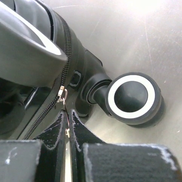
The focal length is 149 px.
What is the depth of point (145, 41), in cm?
20.0
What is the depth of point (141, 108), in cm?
15.4
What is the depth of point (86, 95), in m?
0.197
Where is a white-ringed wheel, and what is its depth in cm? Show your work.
Pixel: (132, 96)
Opposite edges: (107, 107), (160, 91)
Size in pixels = √((160 - 107)² + (107 - 91)²) = 55 px
Actual size ≈ 5.7 cm
Distance from the camera = focal length · actual size / size in pixels = 149 · 5.7 / 55 = 15.4 cm
